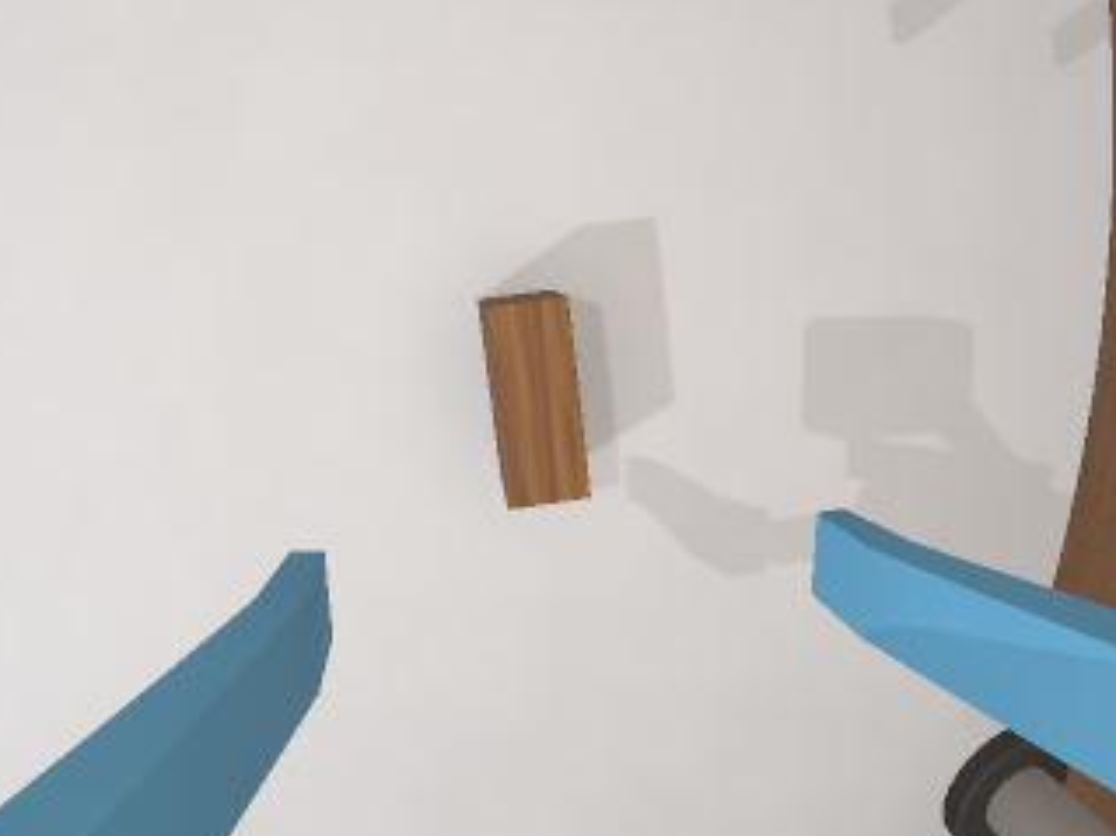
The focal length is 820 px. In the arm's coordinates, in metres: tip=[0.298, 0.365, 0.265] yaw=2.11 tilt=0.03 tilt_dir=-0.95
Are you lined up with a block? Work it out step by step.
Block: pixel (533, 397)
Spot straight below the gripper: (508, 393)
Gap right in the picture: about 0.009 m
Gap up in the picture: about -0.002 m
Picture right, in the arm's axes = (cos(yaw), sin(yaw)) = (cos(2.11), sin(2.11)) = (-0.513, 0.858)
Picture up, in the arm's axes = (-sin(yaw), cos(yaw)) = (-0.858, -0.513)
Move = gap right * picture right + gap up * picture up = 0.009 * (-0.513, 0.858) + (-0.002) * (-0.858, -0.513) = (-0.003, 0.009) m
New position = tip + move = (0.298, 0.365) + (-0.003, 0.009) = (0.295, 0.374) m
Length of the move = sqrt((-0.003)^2 + 0.009^2) = 0.009 m
Lined up (within 0.02 m)? 0.009 < 0.02, so yes
